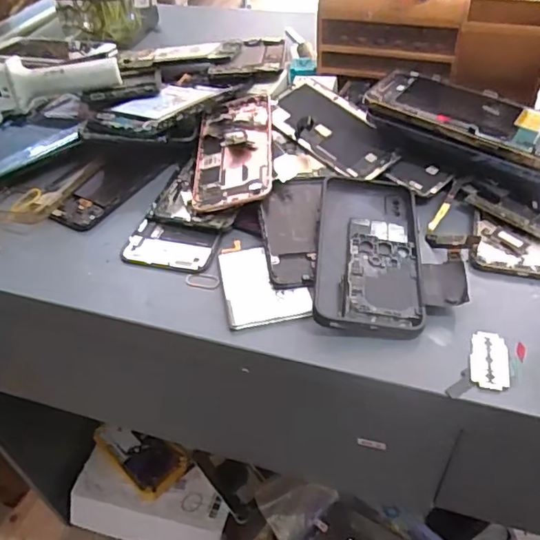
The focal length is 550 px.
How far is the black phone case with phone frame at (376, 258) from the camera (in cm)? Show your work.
Endpoints: (369, 181), (369, 331)
Actual size: about 11.0 cm
Apparent size = 331 - 181 = 150 px
Distance from the camera = focal length * actual size / apparent size = 550 * 11.0 / 150 = 40.3 cm
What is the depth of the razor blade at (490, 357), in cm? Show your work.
Endpoints: (489, 332), (489, 390)
Actual size: about 3.5 cm
Apparent size = 390 - 332 = 58 px
Distance from the camera = focal length * actual size / apparent size = 550 * 3.5 / 58 = 33.2 cm
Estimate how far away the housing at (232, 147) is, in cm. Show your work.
Endpoints: (232, 99), (232, 207)
Actual size: about 9.3 cm
Apparent size = 207 - 99 = 108 px
Distance from the camera = focal length * actual size / apparent size = 550 * 9.3 / 108 = 47.4 cm
